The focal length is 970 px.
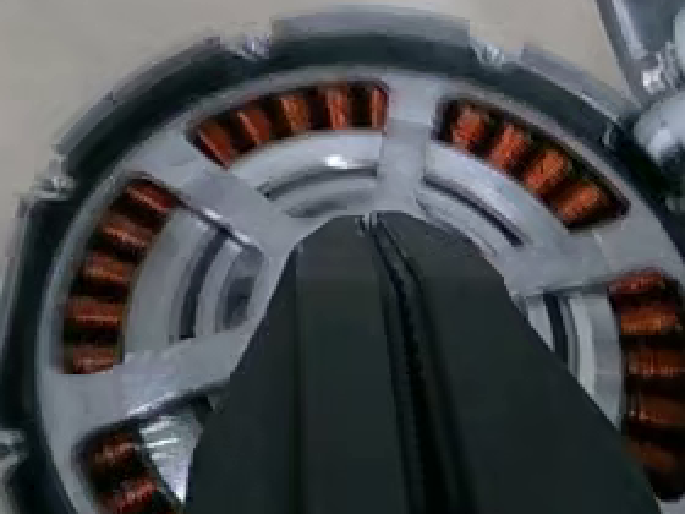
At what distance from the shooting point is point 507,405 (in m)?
0.07

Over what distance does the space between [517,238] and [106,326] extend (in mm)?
55

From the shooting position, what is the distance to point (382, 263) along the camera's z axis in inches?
3.37

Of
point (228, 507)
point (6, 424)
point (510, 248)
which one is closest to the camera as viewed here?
point (228, 507)

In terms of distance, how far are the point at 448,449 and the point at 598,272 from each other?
0.227 ft

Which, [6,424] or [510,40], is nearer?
[6,424]

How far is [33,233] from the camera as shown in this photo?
12.2 centimetres

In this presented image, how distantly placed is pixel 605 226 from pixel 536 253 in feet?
0.03

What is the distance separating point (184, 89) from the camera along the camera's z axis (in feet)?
0.44

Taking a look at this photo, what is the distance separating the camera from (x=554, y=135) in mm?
136

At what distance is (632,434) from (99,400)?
2.52 inches

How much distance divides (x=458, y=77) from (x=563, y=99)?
0.01m

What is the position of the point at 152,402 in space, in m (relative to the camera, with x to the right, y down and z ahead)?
(-0.022, 0.017, 0.114)

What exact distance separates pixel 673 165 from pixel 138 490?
8.0 centimetres

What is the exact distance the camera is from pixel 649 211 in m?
0.13

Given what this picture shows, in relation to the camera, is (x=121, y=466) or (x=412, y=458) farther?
(x=121, y=466)

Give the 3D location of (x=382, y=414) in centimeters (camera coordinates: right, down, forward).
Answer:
(0.3, 1.0, 6.8)

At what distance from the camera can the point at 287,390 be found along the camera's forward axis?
0.07 meters

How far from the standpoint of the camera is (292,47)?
138mm

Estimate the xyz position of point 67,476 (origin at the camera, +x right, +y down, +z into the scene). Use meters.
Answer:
(-0.031, 0.024, 0.110)

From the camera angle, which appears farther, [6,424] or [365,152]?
[365,152]

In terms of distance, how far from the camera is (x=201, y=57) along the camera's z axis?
0.441 feet

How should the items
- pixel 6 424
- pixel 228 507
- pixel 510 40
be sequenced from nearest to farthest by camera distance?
pixel 228 507 < pixel 6 424 < pixel 510 40
